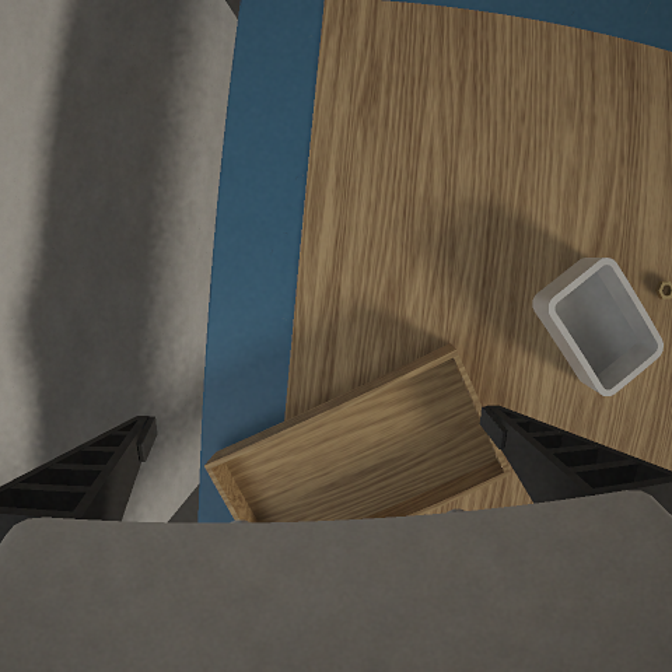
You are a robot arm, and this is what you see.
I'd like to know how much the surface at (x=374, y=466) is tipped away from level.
0 deg.
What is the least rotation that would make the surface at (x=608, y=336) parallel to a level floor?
0 deg.
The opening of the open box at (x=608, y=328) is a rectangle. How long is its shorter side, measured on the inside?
50 millimetres.
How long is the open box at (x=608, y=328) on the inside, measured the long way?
72 millimetres.
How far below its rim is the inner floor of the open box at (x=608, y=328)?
36 millimetres.
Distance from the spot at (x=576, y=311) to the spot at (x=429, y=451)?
148 millimetres.
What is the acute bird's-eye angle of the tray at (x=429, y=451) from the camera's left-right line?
27 deg.
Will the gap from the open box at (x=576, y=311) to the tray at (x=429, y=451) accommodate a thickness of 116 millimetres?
No.
